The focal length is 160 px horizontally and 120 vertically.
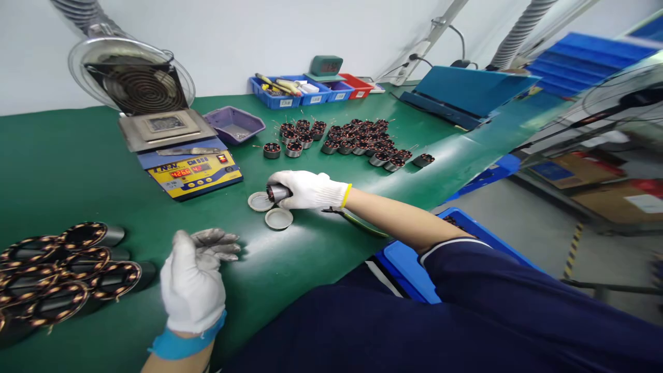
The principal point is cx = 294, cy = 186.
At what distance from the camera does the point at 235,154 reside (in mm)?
457

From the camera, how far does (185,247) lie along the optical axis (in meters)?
0.167

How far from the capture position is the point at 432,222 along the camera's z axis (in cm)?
23.3

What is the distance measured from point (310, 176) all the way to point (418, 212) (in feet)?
0.567

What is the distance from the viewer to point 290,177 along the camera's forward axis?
0.263 m

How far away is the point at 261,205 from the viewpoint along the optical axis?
334 millimetres

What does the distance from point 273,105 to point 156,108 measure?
0.365 m

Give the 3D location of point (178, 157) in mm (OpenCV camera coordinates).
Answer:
(-204, -67, 284)

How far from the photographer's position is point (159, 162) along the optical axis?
0.272 metres

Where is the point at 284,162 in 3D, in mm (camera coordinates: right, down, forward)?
(-27, -93, 473)

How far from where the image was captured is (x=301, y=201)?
0.860ft

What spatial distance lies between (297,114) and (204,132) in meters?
0.443

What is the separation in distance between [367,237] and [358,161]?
0.294 m

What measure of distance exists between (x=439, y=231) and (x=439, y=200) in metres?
0.260

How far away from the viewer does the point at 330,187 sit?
0.251 meters

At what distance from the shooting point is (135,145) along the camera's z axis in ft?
0.890

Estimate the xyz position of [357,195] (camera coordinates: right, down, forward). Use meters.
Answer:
(0.097, 0.018, 0.246)
